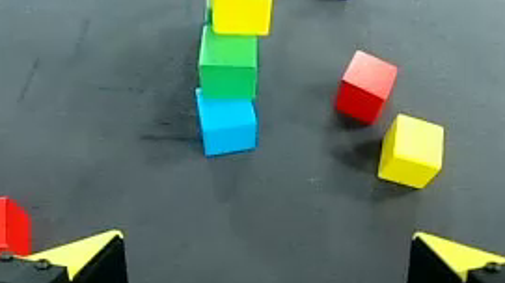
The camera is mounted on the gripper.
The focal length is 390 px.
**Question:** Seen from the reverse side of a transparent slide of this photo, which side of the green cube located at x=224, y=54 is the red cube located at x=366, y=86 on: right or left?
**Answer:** Left.

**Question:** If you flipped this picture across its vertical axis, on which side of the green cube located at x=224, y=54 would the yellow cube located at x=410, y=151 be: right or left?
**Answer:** Left.

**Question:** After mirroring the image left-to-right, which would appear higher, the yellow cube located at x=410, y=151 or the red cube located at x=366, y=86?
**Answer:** The red cube.

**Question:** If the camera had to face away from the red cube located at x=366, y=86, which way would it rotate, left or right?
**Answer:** Left.

